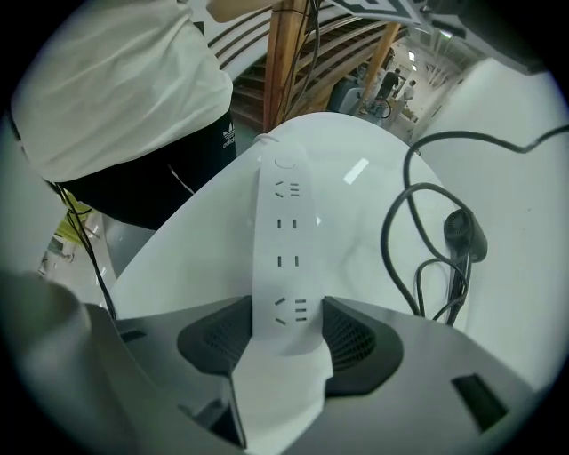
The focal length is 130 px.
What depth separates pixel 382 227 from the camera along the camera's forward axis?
0.158m

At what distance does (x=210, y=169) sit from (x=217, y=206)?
0.702 ft

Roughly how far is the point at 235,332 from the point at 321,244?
11.1cm

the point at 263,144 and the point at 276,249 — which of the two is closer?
the point at 276,249

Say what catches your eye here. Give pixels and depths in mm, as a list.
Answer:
- long white power strip [286,231]: 111 mm

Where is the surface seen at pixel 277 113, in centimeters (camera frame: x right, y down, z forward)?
(-6.2, -85.6, 79.7)

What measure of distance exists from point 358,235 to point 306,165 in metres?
0.100

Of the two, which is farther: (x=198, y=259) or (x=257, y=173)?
(x=257, y=173)

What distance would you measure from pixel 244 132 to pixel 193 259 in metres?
1.424

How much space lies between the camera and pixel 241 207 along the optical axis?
5.58 inches

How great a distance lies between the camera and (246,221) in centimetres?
13.7

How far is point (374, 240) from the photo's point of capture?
15.0 centimetres

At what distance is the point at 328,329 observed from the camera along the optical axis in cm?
9.0

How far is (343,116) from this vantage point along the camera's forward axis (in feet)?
0.838

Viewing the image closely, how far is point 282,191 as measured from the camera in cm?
12.1

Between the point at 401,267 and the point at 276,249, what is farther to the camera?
the point at 401,267

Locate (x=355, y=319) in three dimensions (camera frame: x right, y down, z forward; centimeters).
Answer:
(4.0, 5.2, 6.5)

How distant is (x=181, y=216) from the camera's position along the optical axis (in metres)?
0.129
